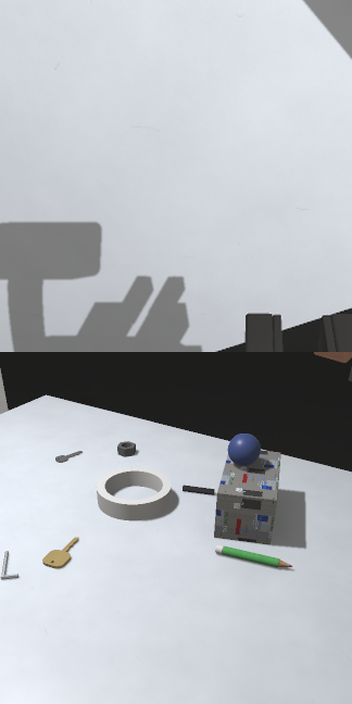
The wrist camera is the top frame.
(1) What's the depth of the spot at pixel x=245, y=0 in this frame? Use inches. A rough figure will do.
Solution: 8 inches
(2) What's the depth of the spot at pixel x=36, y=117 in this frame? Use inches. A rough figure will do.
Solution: 10 inches
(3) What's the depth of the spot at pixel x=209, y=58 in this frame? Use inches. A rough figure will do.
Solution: 9 inches
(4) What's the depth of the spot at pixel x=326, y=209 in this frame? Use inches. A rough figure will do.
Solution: 9 inches
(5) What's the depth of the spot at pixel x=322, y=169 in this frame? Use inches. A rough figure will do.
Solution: 9 inches
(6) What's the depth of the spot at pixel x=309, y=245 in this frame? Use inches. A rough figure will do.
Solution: 10 inches
